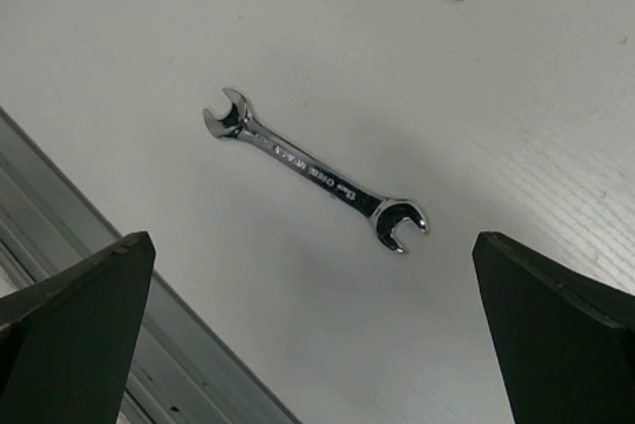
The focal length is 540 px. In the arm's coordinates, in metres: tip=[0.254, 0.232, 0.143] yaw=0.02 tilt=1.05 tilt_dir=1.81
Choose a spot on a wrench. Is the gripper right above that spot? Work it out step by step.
Wrench: at (386, 212)
Going straight down, the gripper lands at: (413, 247)
Error right in the image ≈ -0.013 m
Error up in the image ≈ 0.019 m
Image right, in the arm's axes = (cos(yaw), sin(yaw)) = (cos(0.02), sin(0.02)) = (1.000, 0.020)
Image up, in the arm's axes = (-sin(yaw), cos(yaw)) = (-0.020, 1.000)
Move = error right × image right + error up × image up = -0.013 × (1.000, 0.020) + 0.019 × (-0.020, 1.000) = (-0.013, 0.019) m
New position = tip + move = (0.254, 0.232) + (-0.013, 0.019) = (0.241, 0.251) m
Distance to move = √((-0.013)² + 0.019²) = 0.023 m
Lined up (within 0.02 m)? 0.023 ≥ 0.02, so no
